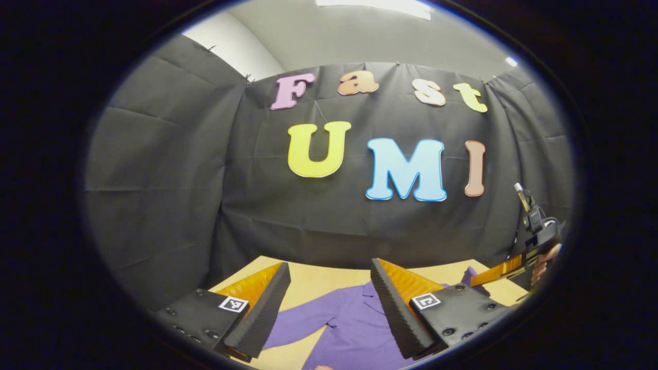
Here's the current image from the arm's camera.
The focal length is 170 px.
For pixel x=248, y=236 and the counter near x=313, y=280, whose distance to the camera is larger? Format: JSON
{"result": "pixel x=248, y=236"}
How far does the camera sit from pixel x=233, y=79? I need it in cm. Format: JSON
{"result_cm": 111.6}
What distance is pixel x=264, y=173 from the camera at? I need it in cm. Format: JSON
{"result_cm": 96.8}
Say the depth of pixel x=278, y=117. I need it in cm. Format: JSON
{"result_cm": 104.2}
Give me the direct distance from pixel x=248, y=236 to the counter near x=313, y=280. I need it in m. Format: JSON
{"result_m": 0.595}
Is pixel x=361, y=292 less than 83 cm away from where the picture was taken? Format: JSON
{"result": true}
